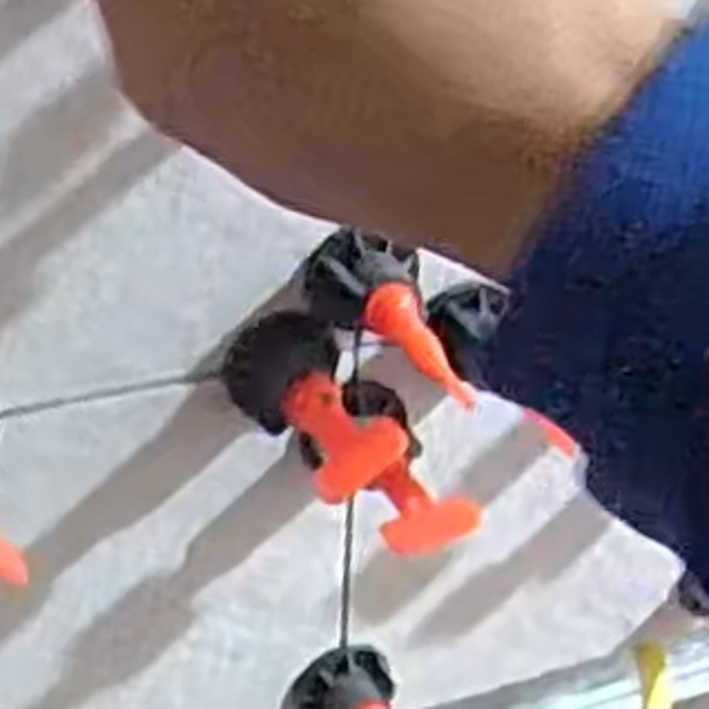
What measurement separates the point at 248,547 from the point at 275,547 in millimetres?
10

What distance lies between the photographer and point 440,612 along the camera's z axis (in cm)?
48.5

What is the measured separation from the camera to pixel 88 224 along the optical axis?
365 millimetres

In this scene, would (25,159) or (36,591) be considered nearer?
(25,159)

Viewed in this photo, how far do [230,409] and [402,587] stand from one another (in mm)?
103

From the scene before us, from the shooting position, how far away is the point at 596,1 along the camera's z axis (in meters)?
0.206

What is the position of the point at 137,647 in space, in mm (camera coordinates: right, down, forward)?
(-64, 87, 437)

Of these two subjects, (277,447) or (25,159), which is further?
(277,447)

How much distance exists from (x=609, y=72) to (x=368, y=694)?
30.2 centimetres

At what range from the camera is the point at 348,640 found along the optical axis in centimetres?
47.0

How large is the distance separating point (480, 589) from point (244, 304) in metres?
0.149

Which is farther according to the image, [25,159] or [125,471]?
[125,471]

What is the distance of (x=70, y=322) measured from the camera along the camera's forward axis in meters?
0.375

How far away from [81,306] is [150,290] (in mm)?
18

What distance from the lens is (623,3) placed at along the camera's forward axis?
209 millimetres

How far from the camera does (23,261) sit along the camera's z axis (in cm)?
36.1

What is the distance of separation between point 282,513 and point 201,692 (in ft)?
0.220

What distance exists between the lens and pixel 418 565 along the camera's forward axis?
0.472 metres

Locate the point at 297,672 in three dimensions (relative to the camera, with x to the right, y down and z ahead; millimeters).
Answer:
(-18, 102, 470)

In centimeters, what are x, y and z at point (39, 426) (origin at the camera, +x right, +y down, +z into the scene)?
(-8.1, 1.9, 38.4)

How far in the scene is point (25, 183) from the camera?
0.351 meters
